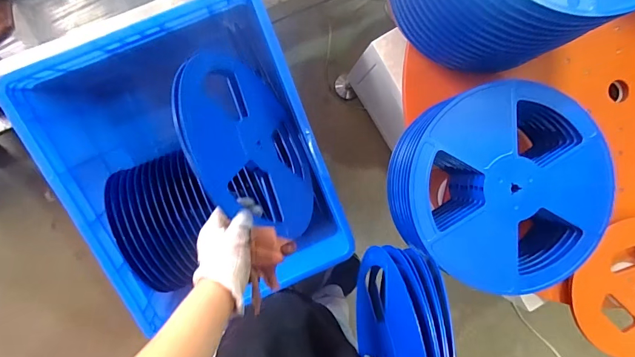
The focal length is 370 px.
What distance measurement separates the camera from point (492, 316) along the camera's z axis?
1274 millimetres

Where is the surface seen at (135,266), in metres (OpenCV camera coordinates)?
(-0.389, 0.188, 0.798)

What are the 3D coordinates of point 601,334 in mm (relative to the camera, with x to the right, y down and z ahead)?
(535, 295, 704)

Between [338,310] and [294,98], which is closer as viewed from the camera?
[294,98]

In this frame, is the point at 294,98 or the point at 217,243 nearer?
the point at 217,243

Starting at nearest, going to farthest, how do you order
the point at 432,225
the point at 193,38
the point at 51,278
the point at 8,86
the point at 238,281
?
the point at 238,281 → the point at 432,225 → the point at 8,86 → the point at 193,38 → the point at 51,278

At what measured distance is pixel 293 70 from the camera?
46.30 inches

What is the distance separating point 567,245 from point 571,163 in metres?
0.130

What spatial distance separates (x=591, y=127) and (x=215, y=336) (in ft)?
1.988

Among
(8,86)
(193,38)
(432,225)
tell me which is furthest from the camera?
(193,38)

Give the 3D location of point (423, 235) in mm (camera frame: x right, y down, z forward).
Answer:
(158, 86, 559)

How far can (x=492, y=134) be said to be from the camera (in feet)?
1.856

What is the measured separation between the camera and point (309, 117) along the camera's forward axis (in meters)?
1.207

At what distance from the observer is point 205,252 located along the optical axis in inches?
18.14

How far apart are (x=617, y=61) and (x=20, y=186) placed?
154.8cm

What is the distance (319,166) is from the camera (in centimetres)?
77.6

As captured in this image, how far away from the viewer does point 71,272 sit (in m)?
1.181

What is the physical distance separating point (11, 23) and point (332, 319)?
0.855 m

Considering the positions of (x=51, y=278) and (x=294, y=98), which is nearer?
(x=294, y=98)

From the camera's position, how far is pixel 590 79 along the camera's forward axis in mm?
745

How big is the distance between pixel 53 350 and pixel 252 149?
3.836 ft

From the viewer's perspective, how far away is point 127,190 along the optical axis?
0.814 meters

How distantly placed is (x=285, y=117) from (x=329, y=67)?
0.501 m
